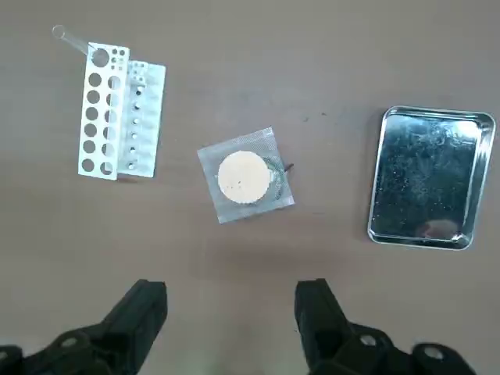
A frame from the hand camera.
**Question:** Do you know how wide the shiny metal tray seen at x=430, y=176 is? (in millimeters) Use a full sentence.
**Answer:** Side to side, the width of the shiny metal tray seen at x=430, y=176 is about 206 millimeters.

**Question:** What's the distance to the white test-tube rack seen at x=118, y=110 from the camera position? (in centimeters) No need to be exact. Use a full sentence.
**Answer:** Along the camera's viewing axis, the white test-tube rack seen at x=118, y=110 is 51 centimeters out.

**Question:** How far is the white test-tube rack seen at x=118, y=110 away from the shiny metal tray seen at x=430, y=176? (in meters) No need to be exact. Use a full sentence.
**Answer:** As the crow flies, the white test-tube rack seen at x=118, y=110 to the shiny metal tray seen at x=430, y=176 is 0.59 meters.

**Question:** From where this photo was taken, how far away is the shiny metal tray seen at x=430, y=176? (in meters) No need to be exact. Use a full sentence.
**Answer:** In camera coordinates, the shiny metal tray seen at x=430, y=176 has a depth of 0.58 meters.

